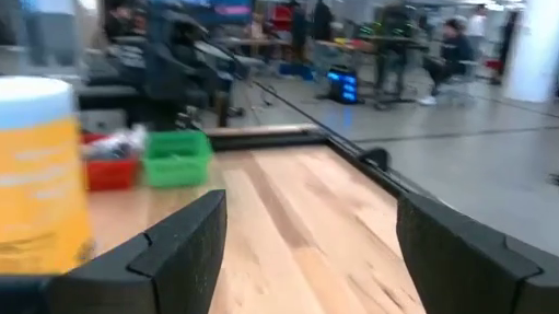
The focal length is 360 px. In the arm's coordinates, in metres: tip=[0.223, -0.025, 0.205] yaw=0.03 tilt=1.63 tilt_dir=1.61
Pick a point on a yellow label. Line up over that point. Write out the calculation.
Yellow label: at (11, 167)
Where the gripper would land: below the picture
Offset right in the picture ≈ -0.238 m
Offset up in the picture ≈ 0.183 m
Picture right, in the arm's axes = (cos(yaw), sin(yaw)) = (cos(0.03), sin(0.03)) = (1.000, 0.030)
Picture up, in the arm's axes = (-sin(yaw), cos(yaw)) = (-0.030, 1.000)
Move = offset right · picture right + offset up · picture up = -0.238 · (1.000, 0.030) + 0.183 · (-0.030, 1.000) = (-0.243, 0.176) m
New position = tip + move = (0.223, -0.025) + (-0.243, 0.176) = (-0.020, 0.151) m
Distance to move = √((-0.243)² + 0.176²) = 0.300 m
Lined up before the move (within 0.02 m)? 0.300 ≥ 0.02, so no
